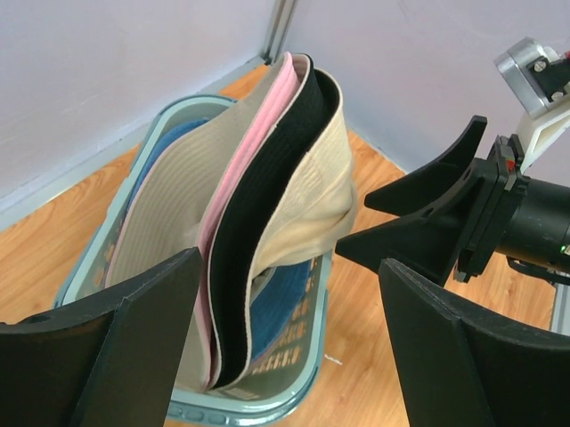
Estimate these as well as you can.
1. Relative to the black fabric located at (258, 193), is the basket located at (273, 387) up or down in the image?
Down
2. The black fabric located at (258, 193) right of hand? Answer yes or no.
No
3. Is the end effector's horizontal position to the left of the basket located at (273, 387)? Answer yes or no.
No
